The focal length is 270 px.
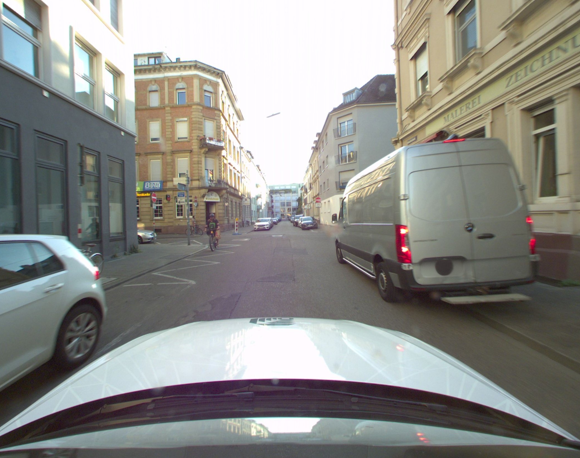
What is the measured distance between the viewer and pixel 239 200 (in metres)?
38.3

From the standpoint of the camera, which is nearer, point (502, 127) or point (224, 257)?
point (502, 127)

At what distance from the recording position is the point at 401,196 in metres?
4.21

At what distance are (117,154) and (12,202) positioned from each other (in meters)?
4.43

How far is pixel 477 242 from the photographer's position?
415 cm

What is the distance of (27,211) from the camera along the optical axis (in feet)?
20.5

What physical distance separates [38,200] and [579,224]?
1219 cm

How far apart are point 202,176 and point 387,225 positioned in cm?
2405

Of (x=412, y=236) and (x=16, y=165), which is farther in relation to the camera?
(x=16, y=165)

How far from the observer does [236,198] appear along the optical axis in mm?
35687

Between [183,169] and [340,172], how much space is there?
1569cm

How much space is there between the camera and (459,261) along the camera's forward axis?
163 inches

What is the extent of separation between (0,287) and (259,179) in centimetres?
6934

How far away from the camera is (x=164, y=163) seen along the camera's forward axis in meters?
25.6

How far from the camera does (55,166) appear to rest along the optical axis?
7.12 meters

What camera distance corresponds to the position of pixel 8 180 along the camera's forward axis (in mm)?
6177

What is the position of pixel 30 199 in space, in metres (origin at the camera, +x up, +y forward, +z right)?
(0.73, 6.35, -6.68)

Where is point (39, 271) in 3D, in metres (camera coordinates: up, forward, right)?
(-0.43, 2.57, -2.56)

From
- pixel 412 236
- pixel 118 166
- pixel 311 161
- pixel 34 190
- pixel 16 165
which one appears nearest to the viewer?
pixel 412 236

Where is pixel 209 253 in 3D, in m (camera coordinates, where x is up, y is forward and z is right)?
(-1.04, 11.37, -3.49)

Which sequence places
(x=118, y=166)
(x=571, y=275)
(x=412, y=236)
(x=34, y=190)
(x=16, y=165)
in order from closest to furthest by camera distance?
(x=412, y=236)
(x=571, y=275)
(x=16, y=165)
(x=34, y=190)
(x=118, y=166)

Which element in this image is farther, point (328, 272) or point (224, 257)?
point (224, 257)

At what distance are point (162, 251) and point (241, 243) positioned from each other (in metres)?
4.56
